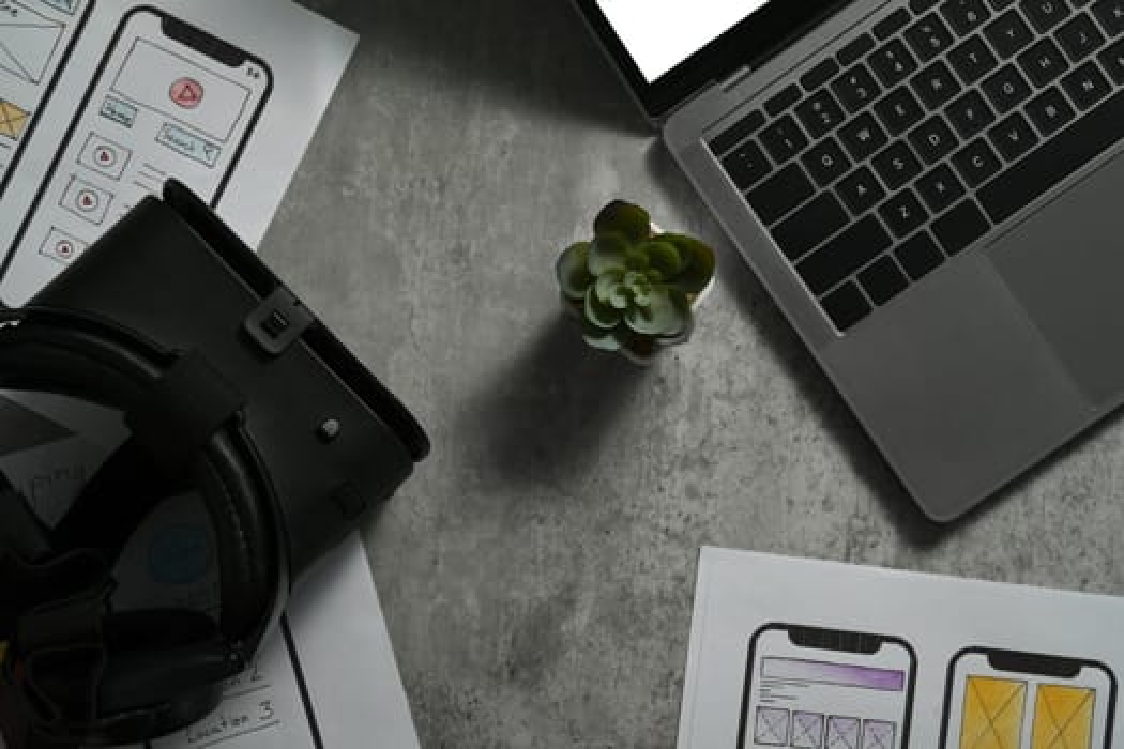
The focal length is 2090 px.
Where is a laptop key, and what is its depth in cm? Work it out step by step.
Location: (844, 255)
Edges: (806, 281), (885, 230)
Span in pixels = √((885 − 806)² + (281 − 230)²) = 94 px
Actual span ≈ 4.1 cm
Depth = focal length × actual span ÷ span in pixels = 2090 × 4.1 ÷ 94 = 91.2 cm
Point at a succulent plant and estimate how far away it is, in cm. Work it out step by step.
Location: (634, 281)
Edges: (559, 257), (692, 300)
Span in pixels = √((692 − 559)² + (300 − 257)²) = 140 px
Actual span ≈ 5.8 cm
Depth = focal length × actual span ÷ span in pixels = 2090 × 5.8 ÷ 140 = 86.6 cm
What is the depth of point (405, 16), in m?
0.94
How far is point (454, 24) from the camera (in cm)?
94.3
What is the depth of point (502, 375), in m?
0.93
